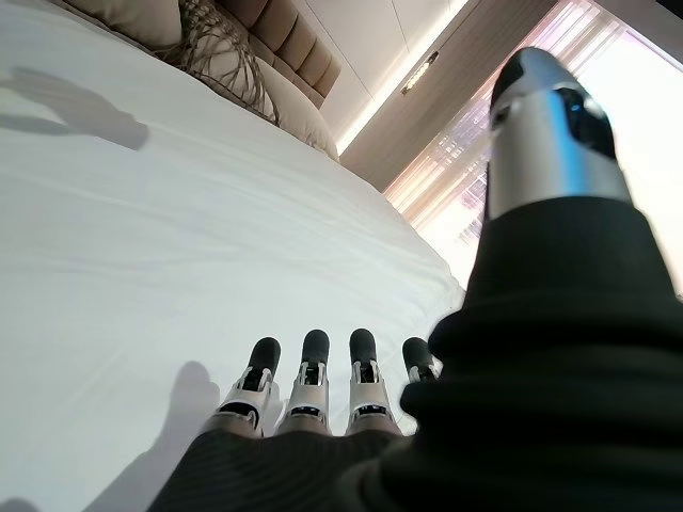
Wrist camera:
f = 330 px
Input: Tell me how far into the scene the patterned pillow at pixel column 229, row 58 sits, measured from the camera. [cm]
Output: 101.9cm
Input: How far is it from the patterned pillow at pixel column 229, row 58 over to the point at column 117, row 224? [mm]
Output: 1007mm
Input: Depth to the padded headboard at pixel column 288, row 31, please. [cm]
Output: 150.4cm
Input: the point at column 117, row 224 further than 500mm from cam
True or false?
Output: false
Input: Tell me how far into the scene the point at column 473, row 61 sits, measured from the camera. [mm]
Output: 2466mm
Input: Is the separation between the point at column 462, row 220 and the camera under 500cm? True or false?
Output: true
